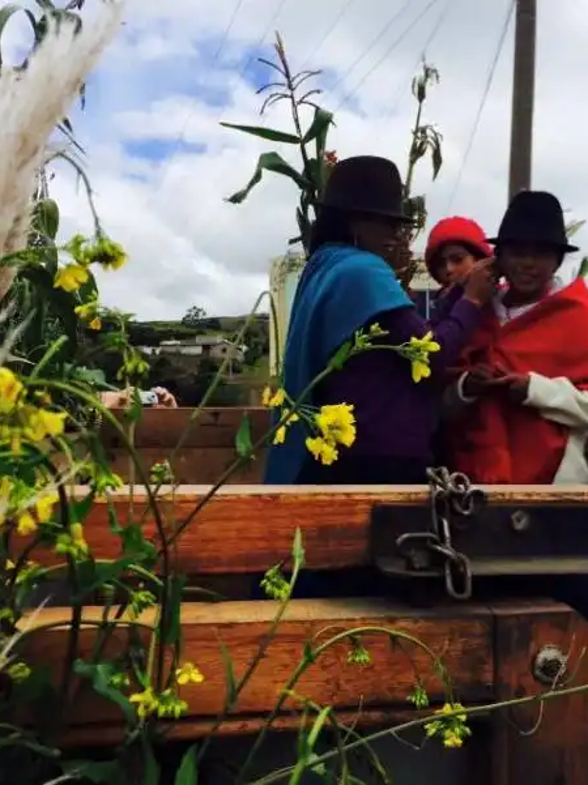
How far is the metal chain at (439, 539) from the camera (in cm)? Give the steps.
Endpoints: (430, 467), (467, 599)
True size ≈ 19.8 cm
Apparent size = sqrt((467 - 430)^2 + (599 - 467)^2) = 137 px
Focal length ≈ 990 px
Depth = focal length * true size / apparent size = 990 * 19.8 / 137 = 143.1 cm
